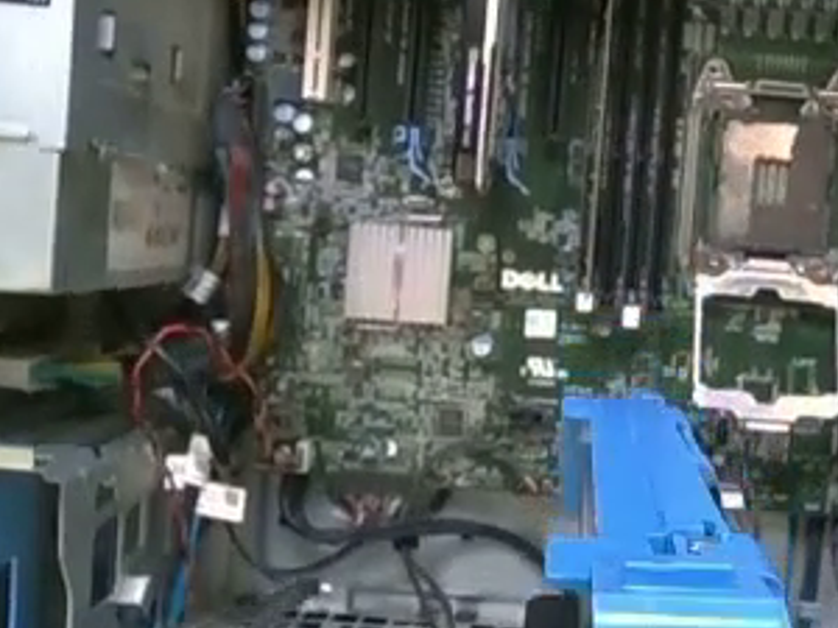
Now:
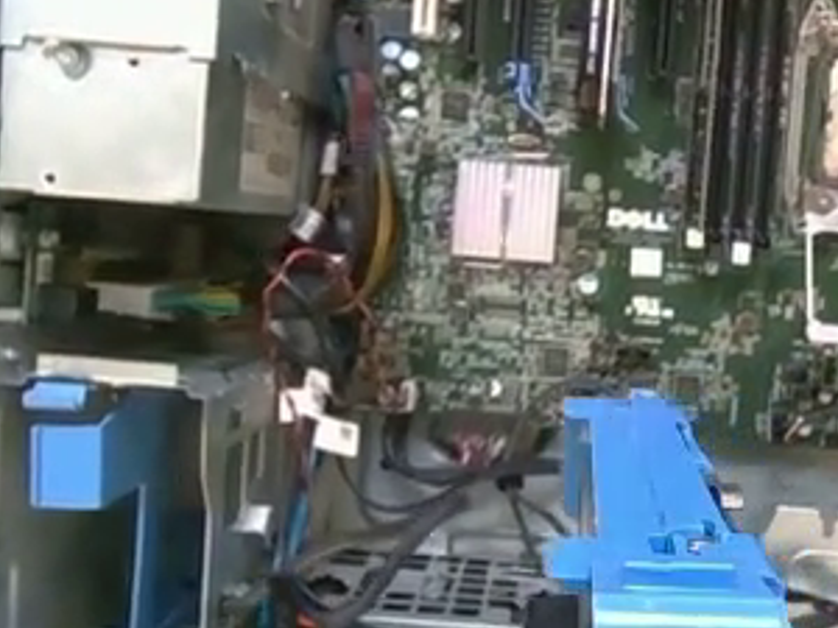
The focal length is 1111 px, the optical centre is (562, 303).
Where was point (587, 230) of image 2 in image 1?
[481, 291]
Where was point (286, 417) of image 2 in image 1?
[169, 485]
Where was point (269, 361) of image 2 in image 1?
[146, 432]
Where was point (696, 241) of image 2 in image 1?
[586, 304]
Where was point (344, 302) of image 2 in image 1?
[226, 372]
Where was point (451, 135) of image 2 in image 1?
[345, 197]
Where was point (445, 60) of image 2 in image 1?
[339, 121]
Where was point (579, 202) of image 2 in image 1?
[474, 263]
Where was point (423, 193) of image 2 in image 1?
[318, 255]
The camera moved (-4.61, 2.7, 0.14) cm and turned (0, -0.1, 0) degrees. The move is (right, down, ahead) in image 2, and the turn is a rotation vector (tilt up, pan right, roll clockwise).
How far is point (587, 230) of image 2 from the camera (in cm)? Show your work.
Same point in image 1: (481, 291)
Lens distortion: small
Corrected for the turn = (481, 291) rotated by (0, 0.1, 0) degrees = (483, 291)
Disparity in x = 483 − 587 = -104 px
Pixels from centre = 483 − 562 = -79 px
Depth = (focal length × move right − pixels from centre × move ahead) / disparity = (1111 × (-4.61) − (-79) × 0.14) / (-104) = (-5121.71 − (-11.06)) / (-104) = -5110.65 / (-104) = 49.1 cm
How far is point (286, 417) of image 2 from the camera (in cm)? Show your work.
Same point in image 1: (169, 485)
Lens distortion: small
Corrected for the turn = (169, 485) rotated by (0, 0.1, 0) degrees = (171, 485)
Disparity in x = 171 − 286 = -115 px
Pixels from centre = 171 − 562 = -391 px
Depth = (focal length × move right − pixels from centre × move ahead) / disparity = (1111 × (-4.61) − (-391) × 0.14) / (-115) = (-5121.71 − (-54.74)) / (-115) = -5066.97 / (-115) = 44.1 cm
